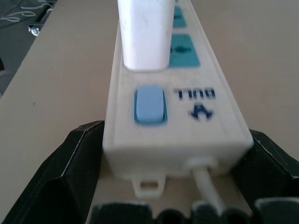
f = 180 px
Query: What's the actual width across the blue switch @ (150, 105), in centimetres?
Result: about 1.4 centimetres
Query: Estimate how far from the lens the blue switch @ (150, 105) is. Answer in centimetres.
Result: about 7.8 centimetres
